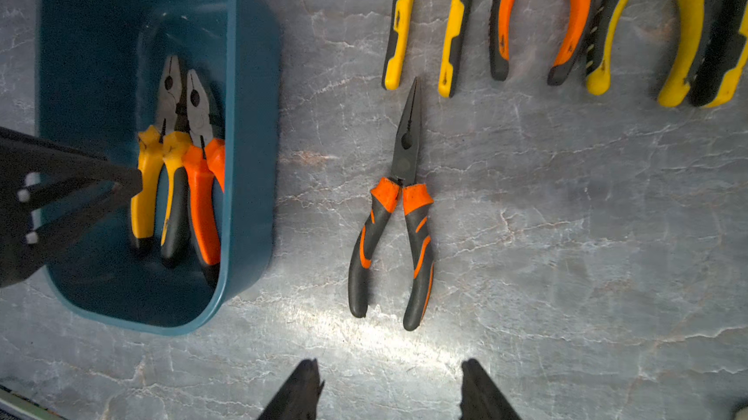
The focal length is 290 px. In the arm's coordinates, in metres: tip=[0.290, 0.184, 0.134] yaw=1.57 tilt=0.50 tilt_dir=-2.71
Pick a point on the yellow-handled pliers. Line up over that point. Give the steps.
Yellow-handled pliers: at (402, 30)
Where the gripper would land: (422, 290)
Gap right in the image ≈ -0.015 m
Gap up in the image ≈ 0.164 m
Image right, in the arm's axes = (cos(yaw), sin(yaw)) = (cos(1.57), sin(1.57)) = (0.001, 1.000)
Image up, in the arm's axes = (-sin(yaw), cos(yaw)) = (-1.000, 0.001)
Move = gap right * image right + gap up * image up = -0.015 * (0.001, 1.000) + 0.164 * (-1.000, 0.001) = (-0.164, -0.015) m
New position = tip + move = (0.290, 0.184) + (-0.164, -0.015) = (0.126, 0.169) m
Distance to move = sqrt((-0.164)^2 + (-0.015)^2) = 0.165 m
Lined up before the move (within 0.02 m)? 0.165 >= 0.02, so no
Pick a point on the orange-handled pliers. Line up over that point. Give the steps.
Orange-handled pliers: at (204, 160)
Where the gripper would land: (422, 290)
Gap right in the image ≈ -0.177 m
Gap up in the image ≈ 0.088 m
Image right, in the arm's axes = (cos(yaw), sin(yaw)) = (cos(1.57), sin(1.57)) = (0.001, 1.000)
Image up, in the arm's axes = (-sin(yaw), cos(yaw)) = (-1.000, 0.001)
Move = gap right * image right + gap up * image up = -0.177 * (0.001, 1.000) + 0.088 * (-1.000, 0.001) = (-0.088, -0.177) m
New position = tip + move = (0.290, 0.184) + (-0.088, -0.177) = (0.202, 0.007) m
Distance to move = sqrt((-0.088)^2 + (-0.177)^2) = 0.198 m
Lined up before the move (within 0.02 m)? 0.198 >= 0.02, so no
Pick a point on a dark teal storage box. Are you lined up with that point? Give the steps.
Dark teal storage box: at (125, 10)
Where the gripper would land: (422, 290)
Gap right in the image ≈ -0.243 m
Gap up in the image ≈ 0.202 m
Image right, in the arm's axes = (cos(yaw), sin(yaw)) = (cos(1.57), sin(1.57)) = (0.001, 1.000)
Image up, in the arm's axes = (-sin(yaw), cos(yaw)) = (-1.000, 0.001)
Move = gap right * image right + gap up * image up = -0.243 * (0.001, 1.000) + 0.202 * (-1.000, 0.001) = (-0.202, -0.243) m
New position = tip + move = (0.290, 0.184) + (-0.202, -0.243) = (0.088, -0.059) m
Distance to move = sqrt((-0.202)^2 + (-0.243)^2) = 0.316 m
Lined up (within 0.02 m)? 0.316 >= 0.02, so no
